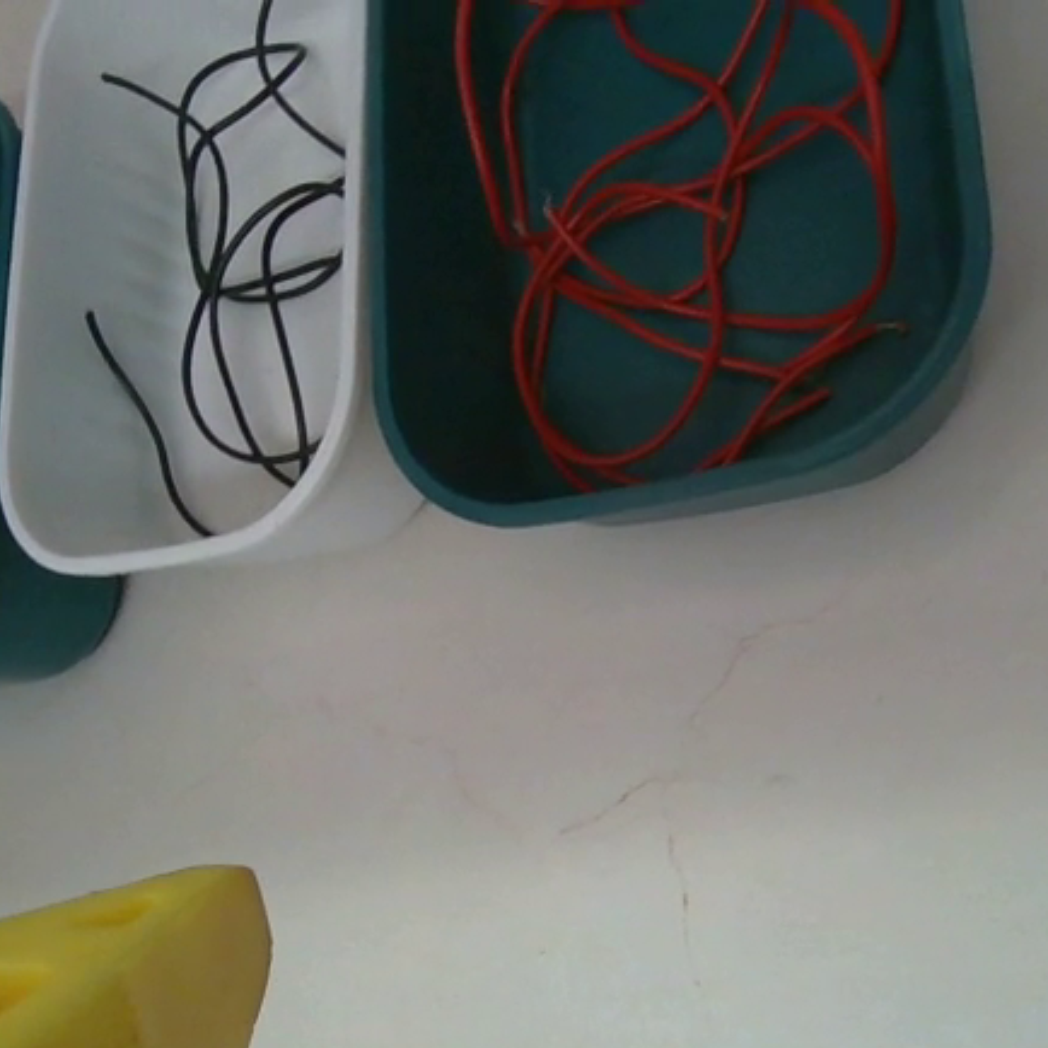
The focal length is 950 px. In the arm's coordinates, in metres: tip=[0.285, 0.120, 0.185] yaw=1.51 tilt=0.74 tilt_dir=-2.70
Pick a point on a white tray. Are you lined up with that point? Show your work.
White tray: pixel (61, 517)
Going straight down, the gripper lands at: (937, 809)
Offset right in the image ≈ -0.291 m
Offset up in the image ≈ 0.093 m
Image right, in the arm's axes = (cos(yaw), sin(yaw)) = (cos(1.51), sin(1.51)) = (0.061, 0.998)
Image up, in the arm's axes = (-sin(yaw), cos(yaw)) = (-0.998, 0.061)
Move = offset right · image right + offset up · image up = -0.291 · (0.061, 0.998) + 0.093 · (-0.998, 0.061) = (-0.111, -0.285) m
Target = tip + move = (0.285, 0.120) + (-0.111, -0.285) = (0.174, -0.165) m
Distance to move = √((-0.111)² + (-0.285)²) = 0.306 m
Lined up (within 0.02 m)? 0.306 ≥ 0.02, so no
